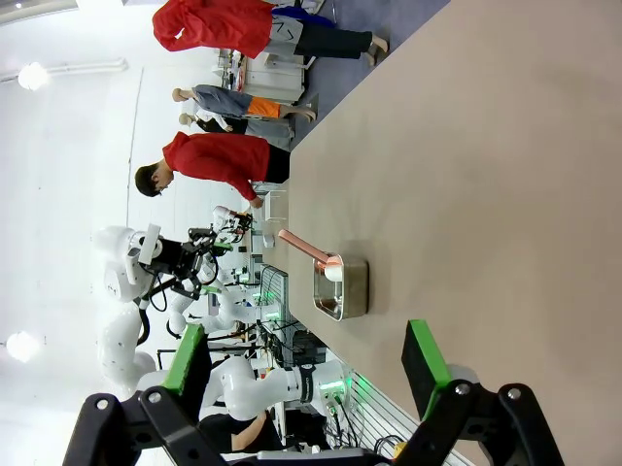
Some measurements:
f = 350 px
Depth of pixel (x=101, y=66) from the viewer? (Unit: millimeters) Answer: 3844 mm.
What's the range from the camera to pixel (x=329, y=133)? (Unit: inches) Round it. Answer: 34 in.
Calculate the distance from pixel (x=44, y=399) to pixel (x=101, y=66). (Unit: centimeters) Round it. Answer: 469 cm.
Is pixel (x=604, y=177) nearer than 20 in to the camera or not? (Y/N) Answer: Y.
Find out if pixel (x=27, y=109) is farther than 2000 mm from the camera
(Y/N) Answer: Y.
